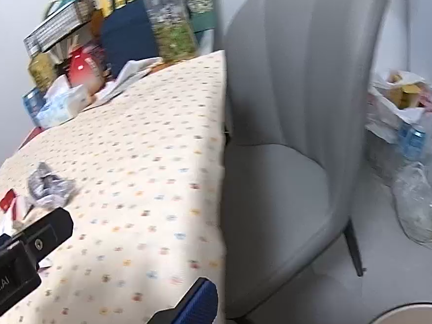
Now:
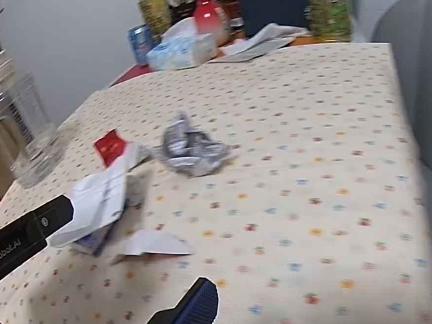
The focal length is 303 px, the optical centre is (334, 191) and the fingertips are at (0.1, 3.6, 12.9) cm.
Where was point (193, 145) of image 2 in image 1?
[49, 186]
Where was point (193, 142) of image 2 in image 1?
[49, 183]
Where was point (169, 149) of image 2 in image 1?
[35, 193]
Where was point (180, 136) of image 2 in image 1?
[38, 182]
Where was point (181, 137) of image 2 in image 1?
[39, 182]
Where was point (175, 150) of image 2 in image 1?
[37, 193]
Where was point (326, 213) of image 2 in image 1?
[124, 213]
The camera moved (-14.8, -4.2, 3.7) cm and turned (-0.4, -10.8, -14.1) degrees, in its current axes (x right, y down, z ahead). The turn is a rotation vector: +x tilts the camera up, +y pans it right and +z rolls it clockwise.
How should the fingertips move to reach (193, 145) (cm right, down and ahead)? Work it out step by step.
Same point in image 1: (49, 186)
Lens distortion: too large to triangulate
Depth by eye ≈ 26.0 cm
Right of the camera ≈ -13.2 cm
Down from the camera ≈ -4.3 cm
Offset = (right, down, depth) − fingertips = (-13.2, -4.3, 26.0) − (0.1, 3.6, 12.9) = (-13.3, -7.9, 13.1) cm
Would the fingertips close on that exact spot? no
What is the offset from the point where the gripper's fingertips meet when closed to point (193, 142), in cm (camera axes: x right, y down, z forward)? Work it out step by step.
Same point in image 1: (49, 183)
Lens distortion: too large to triangulate
Depth by eye ≈ 26.0 cm
Right of the camera ≈ -13.3 cm
Down from the camera ≈ -4.6 cm
Offset = (right, down, depth) − fingertips = (-13.3, -4.6, 26.0) − (0.1, 3.6, 12.9) = (-13.4, -8.2, 13.1) cm
Would the fingertips close on that exact spot? no
